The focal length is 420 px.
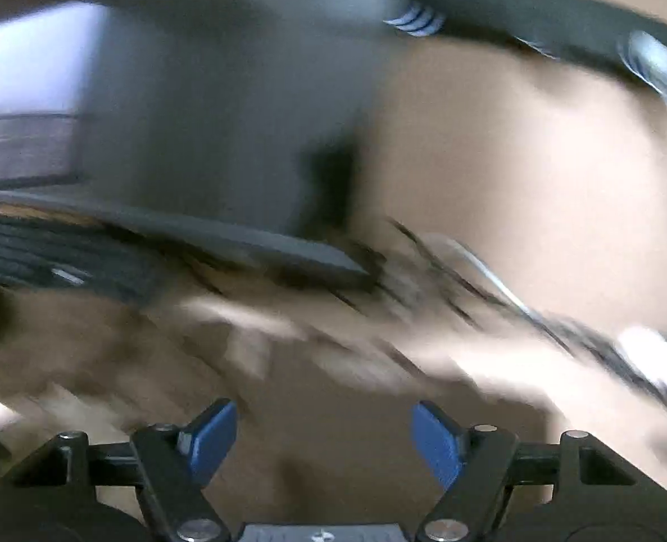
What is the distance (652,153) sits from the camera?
1.092ft

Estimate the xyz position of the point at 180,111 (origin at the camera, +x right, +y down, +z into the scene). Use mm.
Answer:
(-118, -128, 294)

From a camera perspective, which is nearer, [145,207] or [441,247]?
[145,207]

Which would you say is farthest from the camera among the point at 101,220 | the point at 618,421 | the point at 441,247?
the point at 441,247

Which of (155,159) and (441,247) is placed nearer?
(155,159)

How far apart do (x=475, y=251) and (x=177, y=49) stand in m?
0.36

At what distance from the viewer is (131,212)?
1.112 ft

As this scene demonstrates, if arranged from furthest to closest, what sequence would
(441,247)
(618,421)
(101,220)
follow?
(441,247) → (101,220) → (618,421)

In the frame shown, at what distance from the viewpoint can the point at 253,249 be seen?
30.1cm

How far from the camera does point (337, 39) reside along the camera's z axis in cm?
24.0

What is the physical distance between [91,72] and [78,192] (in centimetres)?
12.1

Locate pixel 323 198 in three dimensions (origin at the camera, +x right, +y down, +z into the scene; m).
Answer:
(-0.006, -0.048, 0.275)

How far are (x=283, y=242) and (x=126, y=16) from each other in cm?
26.0

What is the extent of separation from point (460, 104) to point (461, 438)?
39.2 cm

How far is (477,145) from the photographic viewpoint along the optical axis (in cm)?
40.8

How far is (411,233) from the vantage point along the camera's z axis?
1.518 feet

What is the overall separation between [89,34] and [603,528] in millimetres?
473

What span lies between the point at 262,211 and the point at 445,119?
239 mm

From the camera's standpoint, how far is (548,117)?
0.37 meters

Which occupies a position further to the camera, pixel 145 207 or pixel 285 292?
pixel 285 292

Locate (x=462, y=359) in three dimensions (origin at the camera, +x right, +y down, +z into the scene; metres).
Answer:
(0.123, 0.082, 0.375)

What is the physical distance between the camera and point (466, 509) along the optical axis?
0.06 m

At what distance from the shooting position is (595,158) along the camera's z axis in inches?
14.32
